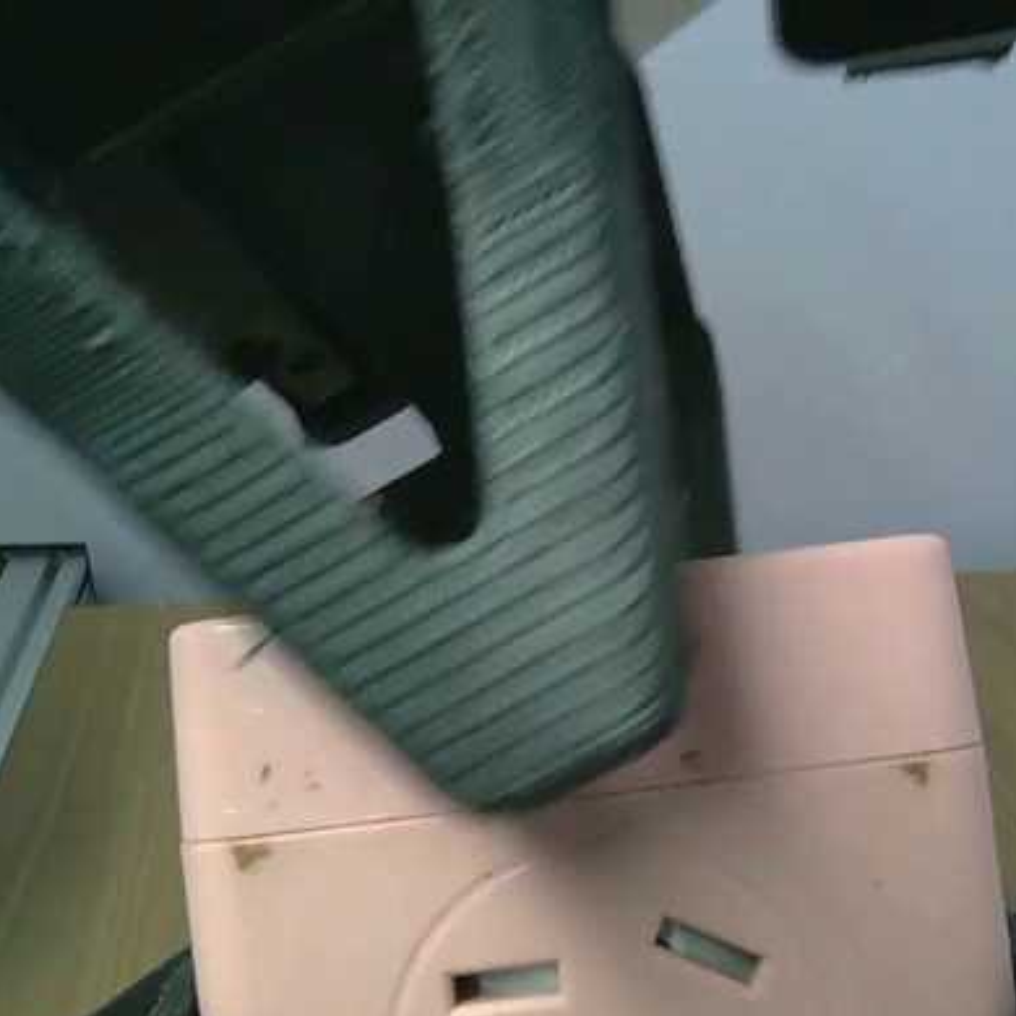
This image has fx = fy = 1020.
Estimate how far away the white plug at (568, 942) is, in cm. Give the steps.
Physical span ≈ 6.0 cm
Edge pixels: (198, 988), (1000, 889)
Span in pixels = √((1000 − 198)² + (988 − 889)²) = 808 px
Distance = focal length × physical span ÷ span in pixels = 1020 × 6.0 ÷ 808 = 7.6 cm
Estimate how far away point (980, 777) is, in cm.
7.8
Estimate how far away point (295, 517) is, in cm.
6.1
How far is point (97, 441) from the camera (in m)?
0.062
